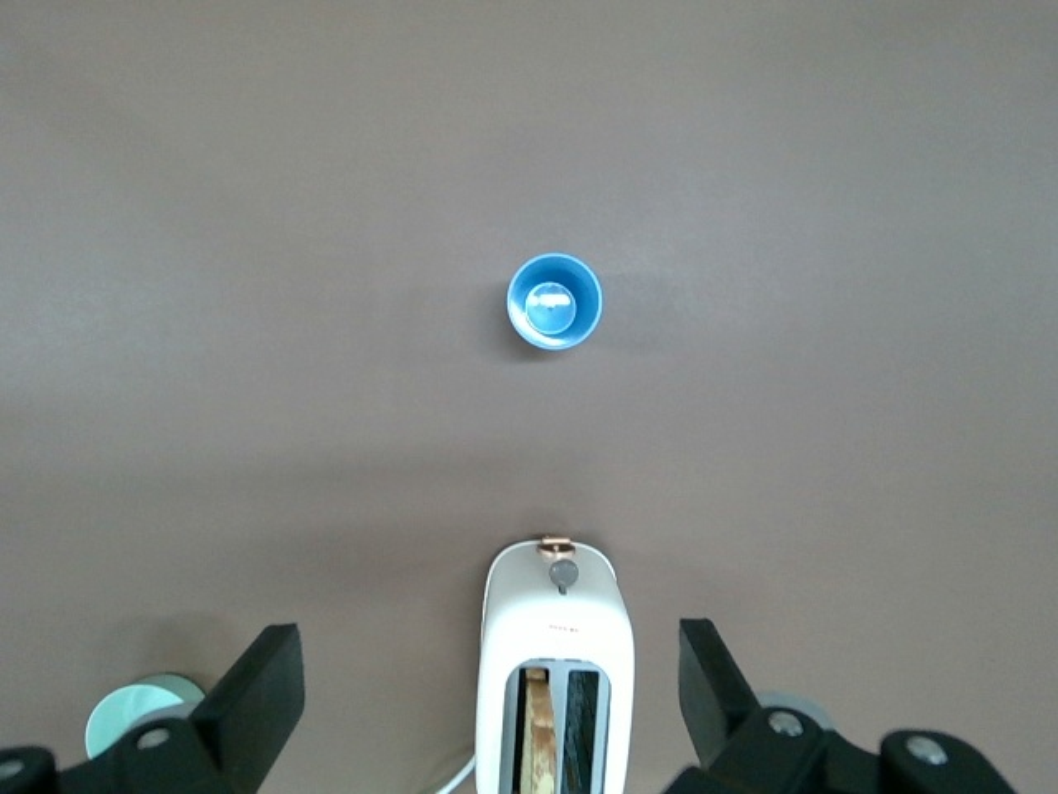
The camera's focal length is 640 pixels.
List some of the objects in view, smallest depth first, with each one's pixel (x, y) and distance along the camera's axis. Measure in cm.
1. white toaster: [557, 660], 53.2 cm
2. blue cup: [554, 301], 64.0 cm

